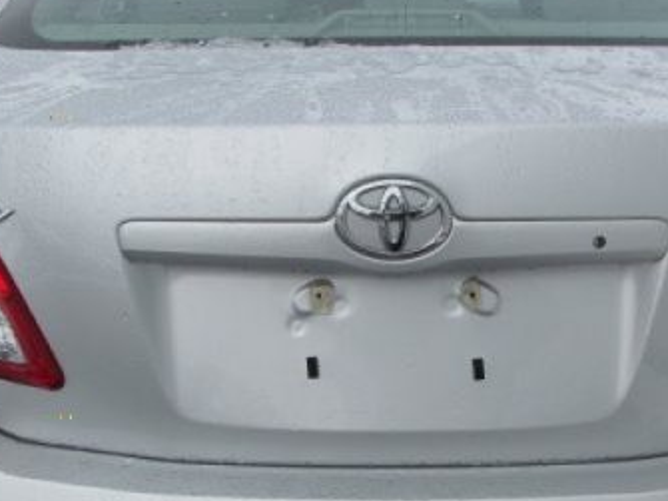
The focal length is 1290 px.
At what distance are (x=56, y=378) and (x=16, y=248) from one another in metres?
0.18

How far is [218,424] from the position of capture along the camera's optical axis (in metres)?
1.72

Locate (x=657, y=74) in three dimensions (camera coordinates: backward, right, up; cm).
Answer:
(-188, 48, 26)

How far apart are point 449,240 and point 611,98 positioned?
335 millimetres

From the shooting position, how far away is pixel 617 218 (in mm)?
1623

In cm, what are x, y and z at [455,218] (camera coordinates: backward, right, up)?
(-163, 15, 4)

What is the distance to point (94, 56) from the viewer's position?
2.13 m

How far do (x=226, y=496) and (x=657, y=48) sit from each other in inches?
39.1

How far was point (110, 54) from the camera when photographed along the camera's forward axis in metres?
2.13

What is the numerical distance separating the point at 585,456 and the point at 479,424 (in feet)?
0.48

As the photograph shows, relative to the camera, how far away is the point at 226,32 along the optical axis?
2.24m

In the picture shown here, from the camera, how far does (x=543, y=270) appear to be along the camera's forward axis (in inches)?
64.9

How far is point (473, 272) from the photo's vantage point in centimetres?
165

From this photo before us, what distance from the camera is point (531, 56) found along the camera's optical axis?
1.99m

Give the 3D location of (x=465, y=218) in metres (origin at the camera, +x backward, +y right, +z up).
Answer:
(-1.63, 0.17, 0.04)

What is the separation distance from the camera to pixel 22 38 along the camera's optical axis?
7.57 ft
